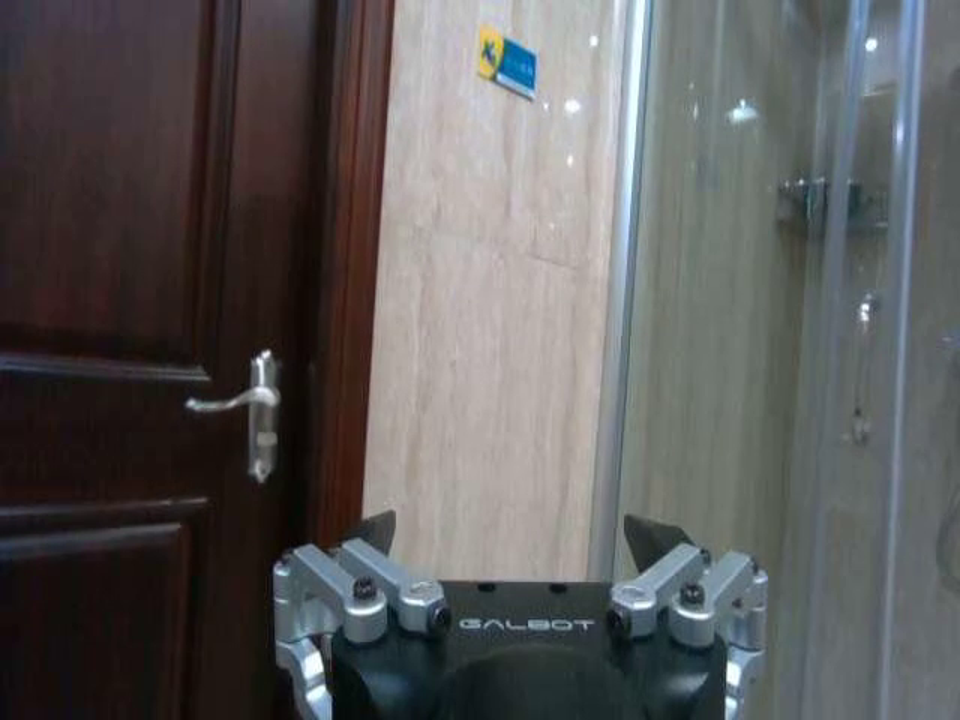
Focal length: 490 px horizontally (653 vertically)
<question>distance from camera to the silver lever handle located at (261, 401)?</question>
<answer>72.3 cm</answer>
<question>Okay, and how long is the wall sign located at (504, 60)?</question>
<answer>11.2 cm</answer>
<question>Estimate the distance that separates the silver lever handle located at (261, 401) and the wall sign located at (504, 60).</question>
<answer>57.4 cm</answer>
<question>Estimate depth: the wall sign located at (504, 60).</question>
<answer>83.4 cm</answer>
